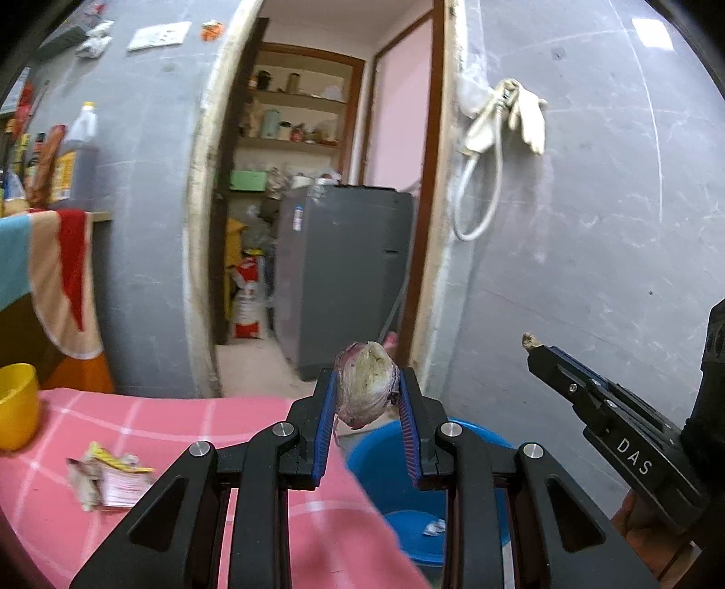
(1) Does the camera see the blue bucket near <385, 458> from a shorter distance than the point at <455, 258>?
a: Yes
b: No
Solution: a
(2) Does the camera see the point at <437, 118> from a shorter distance than the pink checked tablecloth near <181, 421>?
a: No
b: Yes
Solution: a
(3) Does the camera see the point at <441, 224> from a shorter distance than the point at <273, 123>?
a: No
b: Yes
Solution: b
(4) Does the camera see the point at <441, 158> from a shorter distance than the point at <202, 284>?
a: No
b: Yes
Solution: a
(5) Find the depth of the point at <479, 318>.
a: 438 millimeters
b: 870 millimeters
c: 220 millimeters
d: 111 millimeters
Solution: b
(6) The pink checked tablecloth near <181, 421> is how far from the blue bucket near <385, 458>?
a: 161 millimeters
b: 328 millimeters
Solution: b
(7) Measure the point at <441, 224> to the point at <455, 258>, straight line.
a: 36 millimeters
b: 66 millimeters
c: 121 millimeters
d: 220 millimeters
Solution: c
(8) How far are the point at <441, 158> and the point at <479, 318> from each other?
a: 544 millimeters
b: 1022 millimeters
Solution: a
